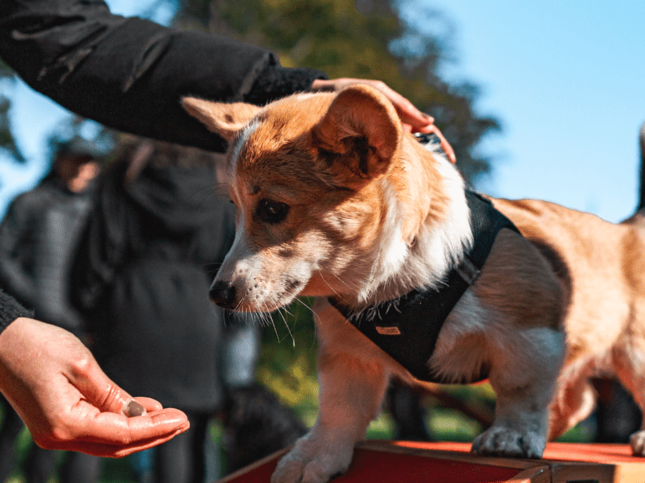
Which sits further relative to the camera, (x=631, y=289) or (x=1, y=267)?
(x=1, y=267)

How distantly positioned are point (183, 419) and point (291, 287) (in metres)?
0.71

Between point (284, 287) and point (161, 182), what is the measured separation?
117 inches

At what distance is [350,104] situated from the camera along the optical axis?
1.88 metres

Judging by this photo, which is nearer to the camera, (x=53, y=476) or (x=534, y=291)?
(x=534, y=291)

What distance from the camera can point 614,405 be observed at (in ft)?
19.4

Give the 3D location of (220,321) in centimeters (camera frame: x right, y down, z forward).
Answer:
(-89, 70, 566)

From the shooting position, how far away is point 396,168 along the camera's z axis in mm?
2161

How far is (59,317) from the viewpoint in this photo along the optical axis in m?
5.41

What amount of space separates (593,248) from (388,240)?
132 cm

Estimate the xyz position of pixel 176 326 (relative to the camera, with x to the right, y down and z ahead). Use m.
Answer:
(-1.03, 0.60, 4.59)

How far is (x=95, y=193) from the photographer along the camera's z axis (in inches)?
200

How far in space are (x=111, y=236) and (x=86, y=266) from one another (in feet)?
1.05

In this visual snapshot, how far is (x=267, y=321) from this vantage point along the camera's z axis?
7.36ft

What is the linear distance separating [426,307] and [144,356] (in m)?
2.91

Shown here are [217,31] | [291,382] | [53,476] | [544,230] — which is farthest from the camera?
[217,31]

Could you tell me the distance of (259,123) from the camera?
229cm

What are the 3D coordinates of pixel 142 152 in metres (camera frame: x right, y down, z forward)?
(-1.40, -0.69, 5.02)

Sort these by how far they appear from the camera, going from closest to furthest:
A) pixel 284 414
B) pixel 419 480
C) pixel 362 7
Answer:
pixel 419 480 → pixel 284 414 → pixel 362 7

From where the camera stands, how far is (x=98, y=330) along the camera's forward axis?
4660mm

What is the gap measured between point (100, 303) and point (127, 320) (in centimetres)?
38

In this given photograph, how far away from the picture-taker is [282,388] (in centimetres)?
1188

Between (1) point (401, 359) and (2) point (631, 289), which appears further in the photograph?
(2) point (631, 289)
